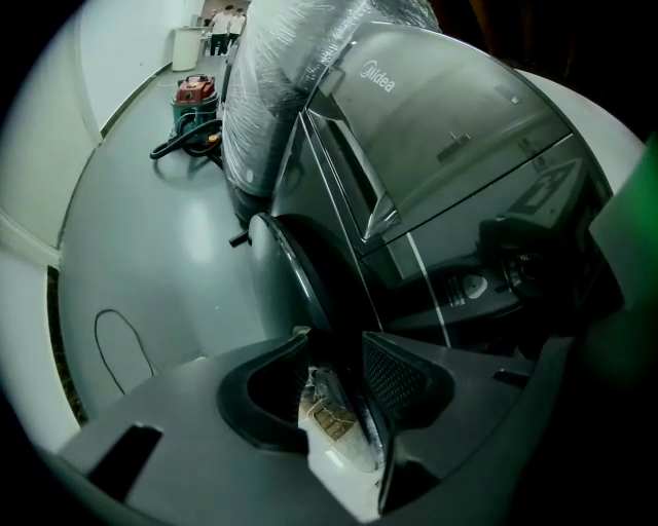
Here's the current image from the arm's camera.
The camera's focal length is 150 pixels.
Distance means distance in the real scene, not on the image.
> Distance, pixel (390, 142) to pixel (323, 136)?
8.8 cm
> From this vantage point, how far off is pixel (243, 274)?
70.8 cm
> For pixel (350, 124) and pixel (257, 320), which is farther from the camera?
Pixel (257, 320)
> Would pixel (323, 136) be farther from the viewpoint than pixel (348, 158)? Reply YES or NO.
YES
> Kindly provide the distance between pixel (252, 165) and pixel (243, 274).
49.8 cm
